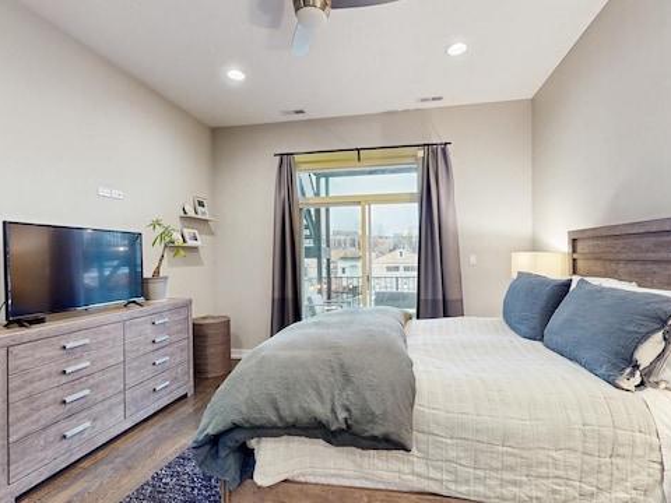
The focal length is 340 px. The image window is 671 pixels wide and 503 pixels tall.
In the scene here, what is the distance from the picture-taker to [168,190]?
3597 millimetres

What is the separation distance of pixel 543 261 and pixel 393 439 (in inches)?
88.2

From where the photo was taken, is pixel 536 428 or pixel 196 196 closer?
pixel 536 428

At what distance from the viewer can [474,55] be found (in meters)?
2.71

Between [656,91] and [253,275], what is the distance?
3903mm

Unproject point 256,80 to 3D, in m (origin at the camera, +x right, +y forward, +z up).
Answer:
(-0.71, 3.15, 1.56)

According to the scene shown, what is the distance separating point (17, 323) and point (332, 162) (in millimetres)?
3104

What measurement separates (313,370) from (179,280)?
2820mm

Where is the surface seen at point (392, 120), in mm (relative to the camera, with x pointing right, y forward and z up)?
(660, 3857, 1495)

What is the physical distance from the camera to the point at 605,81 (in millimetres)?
2183

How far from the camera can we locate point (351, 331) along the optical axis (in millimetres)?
1740

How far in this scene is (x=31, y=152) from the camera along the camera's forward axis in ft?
7.66

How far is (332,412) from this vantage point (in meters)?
1.28

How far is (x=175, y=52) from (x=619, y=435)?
3.54 meters

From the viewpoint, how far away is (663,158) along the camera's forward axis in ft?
5.56

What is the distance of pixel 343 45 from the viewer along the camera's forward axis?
2610mm

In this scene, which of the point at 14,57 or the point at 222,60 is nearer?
the point at 14,57

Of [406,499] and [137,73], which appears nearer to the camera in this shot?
[406,499]

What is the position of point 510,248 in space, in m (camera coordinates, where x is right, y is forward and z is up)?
(1.91, 3.58, 0.04)

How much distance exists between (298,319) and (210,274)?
1227 millimetres

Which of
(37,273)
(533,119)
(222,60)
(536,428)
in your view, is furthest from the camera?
(533,119)

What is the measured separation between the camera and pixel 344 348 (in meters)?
1.49

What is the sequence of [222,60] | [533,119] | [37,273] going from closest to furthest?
[37,273] → [222,60] → [533,119]
